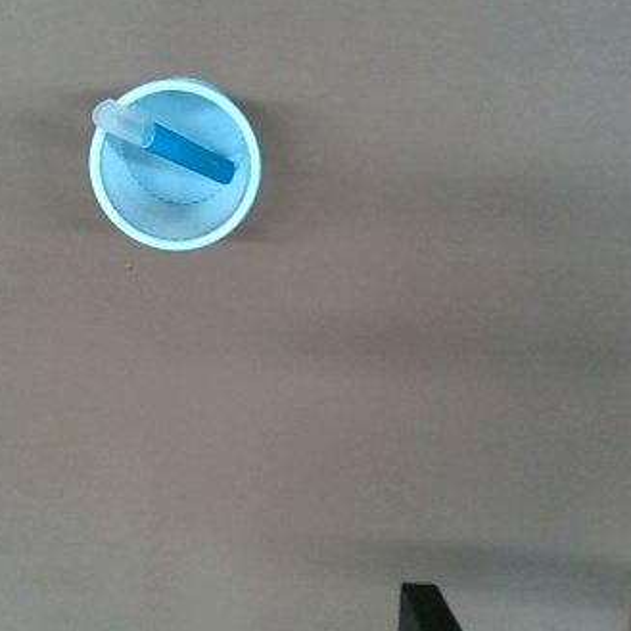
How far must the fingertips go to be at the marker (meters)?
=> 0.302 m
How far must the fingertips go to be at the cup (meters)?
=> 0.311 m
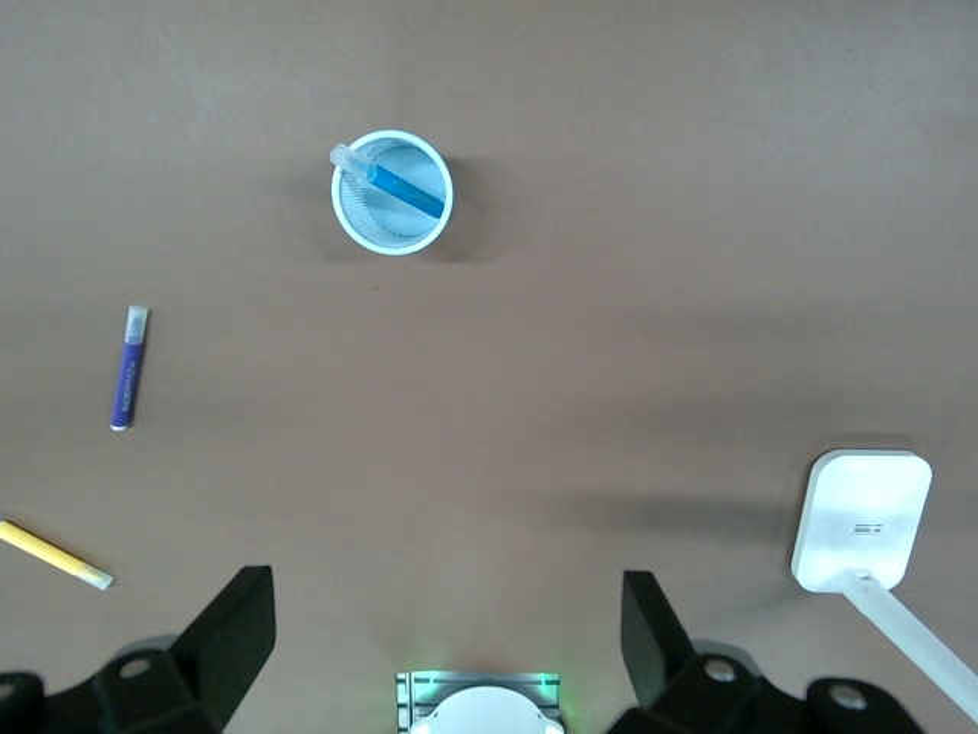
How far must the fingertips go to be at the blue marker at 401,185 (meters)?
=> 0.371 m
